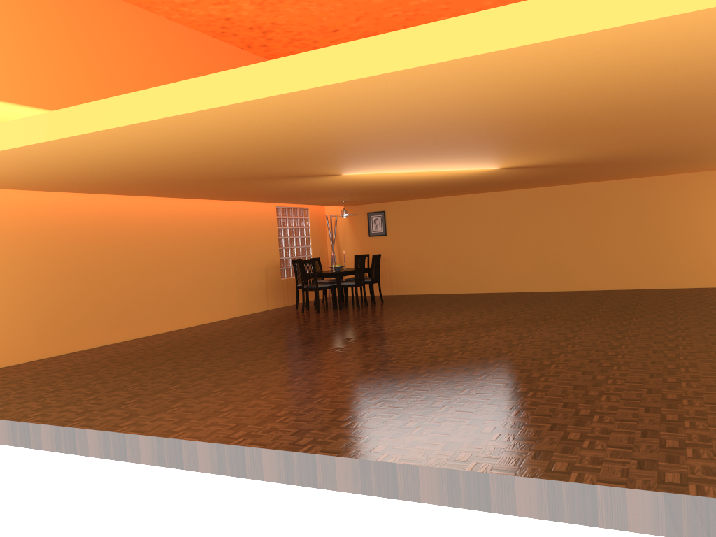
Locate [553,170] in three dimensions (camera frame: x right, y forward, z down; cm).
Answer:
(234, 742, -118)

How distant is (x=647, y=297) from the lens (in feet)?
27.7

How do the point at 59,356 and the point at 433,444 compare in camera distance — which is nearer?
the point at 433,444

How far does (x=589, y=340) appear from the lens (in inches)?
216

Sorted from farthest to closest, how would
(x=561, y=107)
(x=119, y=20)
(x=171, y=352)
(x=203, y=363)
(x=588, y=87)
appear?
(x=119, y=20)
(x=171, y=352)
(x=203, y=363)
(x=561, y=107)
(x=588, y=87)

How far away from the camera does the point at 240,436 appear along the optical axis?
10.9 ft

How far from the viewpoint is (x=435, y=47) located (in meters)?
2.57

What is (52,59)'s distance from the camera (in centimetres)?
678

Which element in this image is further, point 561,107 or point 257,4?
point 257,4

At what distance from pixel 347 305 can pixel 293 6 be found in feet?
14.9

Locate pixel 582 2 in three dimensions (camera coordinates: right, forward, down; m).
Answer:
(0.83, 2.30, -0.99)

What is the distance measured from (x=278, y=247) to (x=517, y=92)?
302 inches

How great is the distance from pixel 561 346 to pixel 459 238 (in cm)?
565

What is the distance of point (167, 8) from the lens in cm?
802

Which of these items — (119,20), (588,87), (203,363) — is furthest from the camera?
(119,20)

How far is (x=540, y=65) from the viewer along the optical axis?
8.89 feet

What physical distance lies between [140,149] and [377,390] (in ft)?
7.43

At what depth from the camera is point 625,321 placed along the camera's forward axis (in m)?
6.47

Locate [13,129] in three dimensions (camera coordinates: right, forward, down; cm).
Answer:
(-211, 380, -85)

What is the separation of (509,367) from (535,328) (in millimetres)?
1931

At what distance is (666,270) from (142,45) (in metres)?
8.12

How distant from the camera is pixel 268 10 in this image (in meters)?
8.31

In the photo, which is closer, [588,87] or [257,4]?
[588,87]
